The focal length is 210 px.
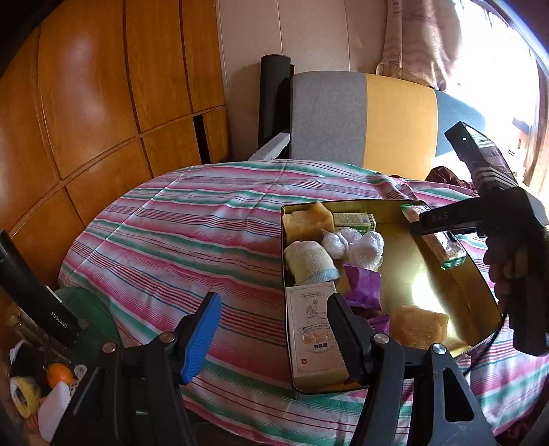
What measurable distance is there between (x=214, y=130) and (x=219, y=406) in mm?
1277

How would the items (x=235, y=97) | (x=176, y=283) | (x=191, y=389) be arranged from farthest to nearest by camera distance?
(x=235, y=97), (x=176, y=283), (x=191, y=389)

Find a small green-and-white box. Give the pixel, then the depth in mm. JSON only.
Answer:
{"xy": [353, 221], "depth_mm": 321}

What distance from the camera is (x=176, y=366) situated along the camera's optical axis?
0.063 meters

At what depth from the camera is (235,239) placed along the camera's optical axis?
1.183 ft

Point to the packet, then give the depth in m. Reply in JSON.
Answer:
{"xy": [450, 249], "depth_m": 0.181}

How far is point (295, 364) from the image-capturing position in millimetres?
150

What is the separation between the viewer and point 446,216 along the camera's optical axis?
137 mm

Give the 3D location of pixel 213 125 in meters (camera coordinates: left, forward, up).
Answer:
(0.353, 1.076, 0.680)

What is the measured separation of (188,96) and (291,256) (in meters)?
1.060

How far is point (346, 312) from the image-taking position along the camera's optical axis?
0.093 metres

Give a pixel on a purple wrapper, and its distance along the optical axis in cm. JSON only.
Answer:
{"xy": [364, 285], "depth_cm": 22.1}

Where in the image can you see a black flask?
[38,292]

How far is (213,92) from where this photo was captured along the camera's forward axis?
1.018 meters

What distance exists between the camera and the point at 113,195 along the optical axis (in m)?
0.602

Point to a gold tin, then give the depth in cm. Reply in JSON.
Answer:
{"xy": [443, 285], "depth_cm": 23.9}

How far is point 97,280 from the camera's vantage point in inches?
11.39

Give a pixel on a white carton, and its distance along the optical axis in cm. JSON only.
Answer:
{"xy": [314, 333], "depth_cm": 16.9}

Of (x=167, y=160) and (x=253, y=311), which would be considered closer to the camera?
(x=253, y=311)

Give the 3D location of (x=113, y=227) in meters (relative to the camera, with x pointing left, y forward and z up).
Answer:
(0.417, 0.434, 0.033)

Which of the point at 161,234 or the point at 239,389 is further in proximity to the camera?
the point at 161,234

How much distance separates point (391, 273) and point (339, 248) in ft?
0.301

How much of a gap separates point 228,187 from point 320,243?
314 millimetres
